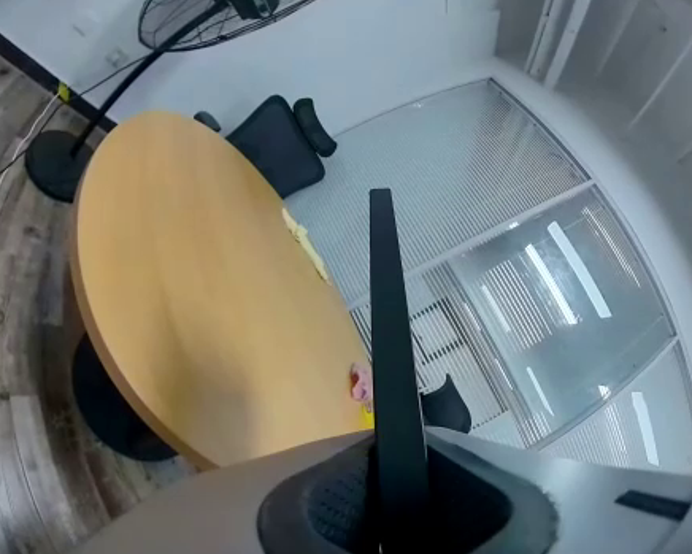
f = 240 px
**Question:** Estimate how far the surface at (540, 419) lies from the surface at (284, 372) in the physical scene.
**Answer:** Approximately 121.1 cm.

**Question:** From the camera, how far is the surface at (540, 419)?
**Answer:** Around 77.9 cm.

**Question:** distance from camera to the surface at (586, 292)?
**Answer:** I'd estimate 85.5 cm.

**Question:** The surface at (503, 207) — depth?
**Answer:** Looks like 109.2 cm.

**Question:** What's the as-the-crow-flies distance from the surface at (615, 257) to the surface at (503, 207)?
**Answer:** About 73.7 cm, straight-line.

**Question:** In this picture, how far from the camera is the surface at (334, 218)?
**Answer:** Approximately 135.7 cm.

